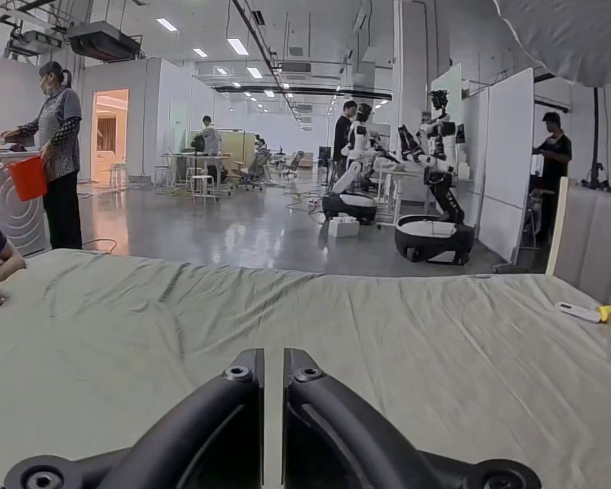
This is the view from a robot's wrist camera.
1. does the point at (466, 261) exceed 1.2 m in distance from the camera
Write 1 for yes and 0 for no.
1
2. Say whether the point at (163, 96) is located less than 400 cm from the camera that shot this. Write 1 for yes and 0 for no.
0
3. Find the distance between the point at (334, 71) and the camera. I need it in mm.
I'd estimate 6967 mm.
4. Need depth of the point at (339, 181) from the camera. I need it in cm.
It's about 413.7 cm away.
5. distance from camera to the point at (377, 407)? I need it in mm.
It's roughly 472 mm from the lens.
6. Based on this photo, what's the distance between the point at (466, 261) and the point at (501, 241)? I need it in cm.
50.3 cm
